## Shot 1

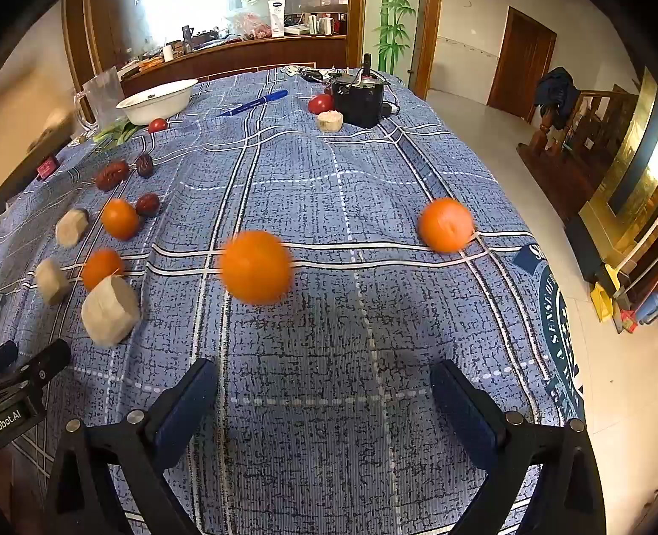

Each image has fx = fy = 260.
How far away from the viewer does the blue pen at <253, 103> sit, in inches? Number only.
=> 12.4
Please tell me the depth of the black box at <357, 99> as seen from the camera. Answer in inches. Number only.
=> 9.2
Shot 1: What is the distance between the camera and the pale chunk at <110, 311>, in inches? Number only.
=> 3.8
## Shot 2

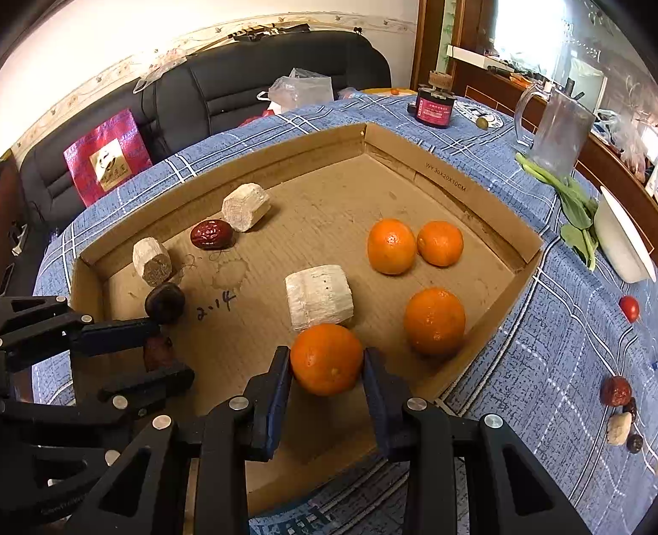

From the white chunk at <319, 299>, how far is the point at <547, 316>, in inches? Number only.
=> 7.1
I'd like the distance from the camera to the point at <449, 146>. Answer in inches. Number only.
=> 11.5
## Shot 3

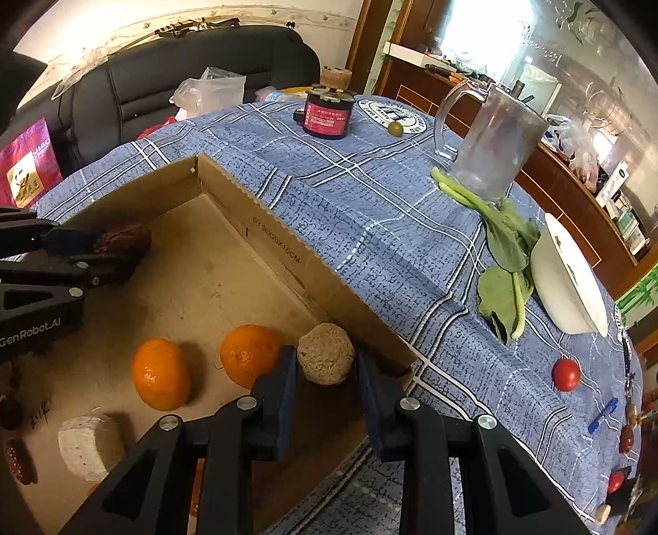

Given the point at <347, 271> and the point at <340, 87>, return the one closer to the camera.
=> point at <347, 271>
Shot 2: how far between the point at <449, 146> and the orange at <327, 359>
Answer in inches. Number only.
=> 12.5
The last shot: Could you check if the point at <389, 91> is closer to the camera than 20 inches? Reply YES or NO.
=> NO
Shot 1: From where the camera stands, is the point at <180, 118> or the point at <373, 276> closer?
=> point at <373, 276>
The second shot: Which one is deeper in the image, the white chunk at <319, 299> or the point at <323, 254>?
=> point at <323, 254>
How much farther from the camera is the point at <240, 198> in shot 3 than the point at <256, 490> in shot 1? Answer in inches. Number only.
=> 3.1
